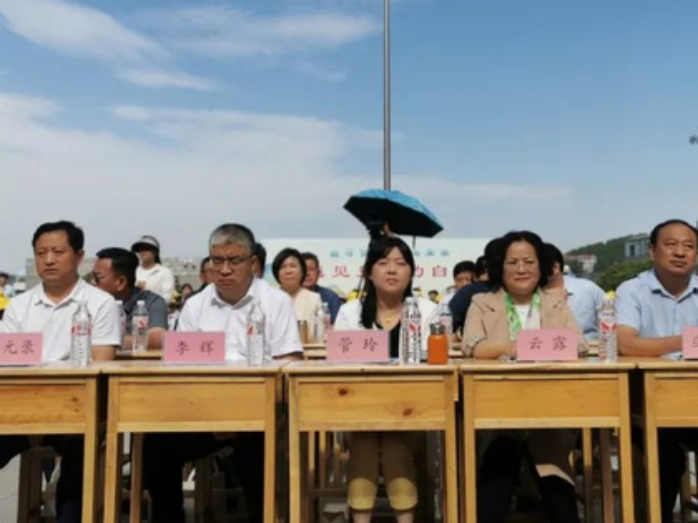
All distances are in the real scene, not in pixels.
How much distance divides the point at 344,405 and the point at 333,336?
0.86 ft

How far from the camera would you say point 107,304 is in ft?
11.9

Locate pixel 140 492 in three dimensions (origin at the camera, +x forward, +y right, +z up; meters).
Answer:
(3.53, -0.86, -0.96)

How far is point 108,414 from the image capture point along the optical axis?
3.07 m

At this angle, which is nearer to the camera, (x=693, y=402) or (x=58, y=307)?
(x=693, y=402)

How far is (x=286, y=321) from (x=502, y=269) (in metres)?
1.00

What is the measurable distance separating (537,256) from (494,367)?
0.84 metres

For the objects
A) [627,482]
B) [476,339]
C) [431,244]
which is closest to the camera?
[627,482]

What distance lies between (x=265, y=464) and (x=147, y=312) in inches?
89.6

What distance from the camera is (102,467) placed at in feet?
10.8

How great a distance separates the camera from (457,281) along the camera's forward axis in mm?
8423

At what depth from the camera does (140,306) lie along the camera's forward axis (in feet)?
16.7

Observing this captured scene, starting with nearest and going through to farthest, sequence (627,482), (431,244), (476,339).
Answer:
(627,482)
(476,339)
(431,244)

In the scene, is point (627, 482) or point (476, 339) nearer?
point (627, 482)

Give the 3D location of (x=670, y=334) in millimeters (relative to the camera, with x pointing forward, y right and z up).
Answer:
(3540, 1414, -322)

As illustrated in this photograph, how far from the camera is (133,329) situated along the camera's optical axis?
502 centimetres

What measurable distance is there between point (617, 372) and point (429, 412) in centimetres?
71

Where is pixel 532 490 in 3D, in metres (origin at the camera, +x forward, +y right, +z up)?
(3.95, 0.89, -1.10)

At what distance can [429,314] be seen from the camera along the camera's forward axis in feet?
13.5

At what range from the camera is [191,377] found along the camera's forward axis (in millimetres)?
3062

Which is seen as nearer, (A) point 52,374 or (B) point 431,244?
(A) point 52,374

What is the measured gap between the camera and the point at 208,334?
313 cm

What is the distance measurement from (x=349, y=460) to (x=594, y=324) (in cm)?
218
